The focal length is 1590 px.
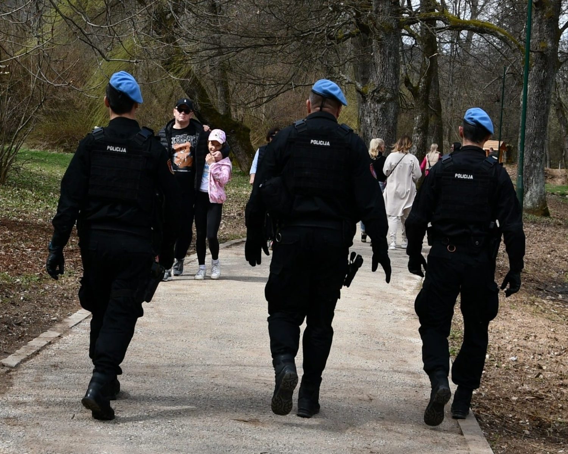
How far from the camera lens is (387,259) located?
378 inches

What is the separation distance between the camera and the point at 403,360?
12860 mm

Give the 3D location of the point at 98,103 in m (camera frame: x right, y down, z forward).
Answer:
(-6.32, -4.21, 54.05)

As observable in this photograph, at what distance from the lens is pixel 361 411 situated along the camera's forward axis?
10092 millimetres

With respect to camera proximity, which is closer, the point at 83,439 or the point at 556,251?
the point at 83,439

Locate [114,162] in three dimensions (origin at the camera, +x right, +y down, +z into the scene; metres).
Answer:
(-0.98, -0.37, 9.16)

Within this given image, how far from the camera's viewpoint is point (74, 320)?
1407cm

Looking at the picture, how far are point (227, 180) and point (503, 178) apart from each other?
8185 millimetres

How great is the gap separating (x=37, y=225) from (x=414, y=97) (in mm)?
25065

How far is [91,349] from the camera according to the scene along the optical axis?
32.5 feet

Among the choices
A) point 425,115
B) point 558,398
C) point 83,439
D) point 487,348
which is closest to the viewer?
point 83,439

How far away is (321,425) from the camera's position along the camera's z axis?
9384 millimetres

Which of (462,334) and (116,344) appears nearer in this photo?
(116,344)

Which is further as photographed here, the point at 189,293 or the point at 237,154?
the point at 237,154

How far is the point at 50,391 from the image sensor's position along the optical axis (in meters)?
10.0

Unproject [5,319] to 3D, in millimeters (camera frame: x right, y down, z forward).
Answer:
(-2476, 823, 14096)

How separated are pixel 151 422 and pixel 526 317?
9.42 m

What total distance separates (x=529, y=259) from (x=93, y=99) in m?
29.2

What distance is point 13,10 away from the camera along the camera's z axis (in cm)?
1728

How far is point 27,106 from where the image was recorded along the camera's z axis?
109ft

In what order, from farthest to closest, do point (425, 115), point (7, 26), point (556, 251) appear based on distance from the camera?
1. point (425, 115)
2. point (556, 251)
3. point (7, 26)

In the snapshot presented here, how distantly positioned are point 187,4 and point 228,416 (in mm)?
13326

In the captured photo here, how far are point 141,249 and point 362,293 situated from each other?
954 centimetres
